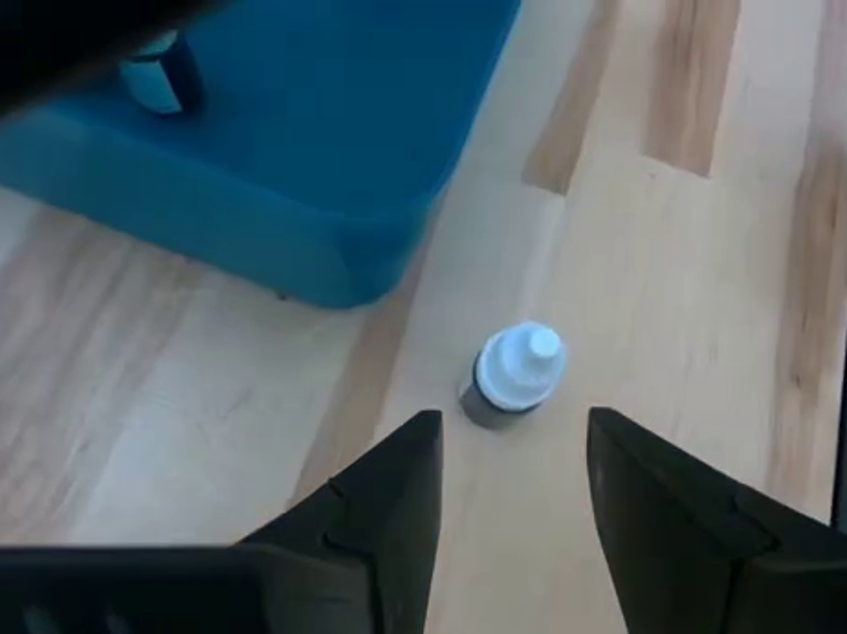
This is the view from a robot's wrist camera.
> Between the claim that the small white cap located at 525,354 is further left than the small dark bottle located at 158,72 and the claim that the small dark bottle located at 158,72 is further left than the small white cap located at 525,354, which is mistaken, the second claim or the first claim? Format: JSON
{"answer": "the first claim"}
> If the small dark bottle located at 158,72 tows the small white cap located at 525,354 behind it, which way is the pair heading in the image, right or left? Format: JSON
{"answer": "left"}
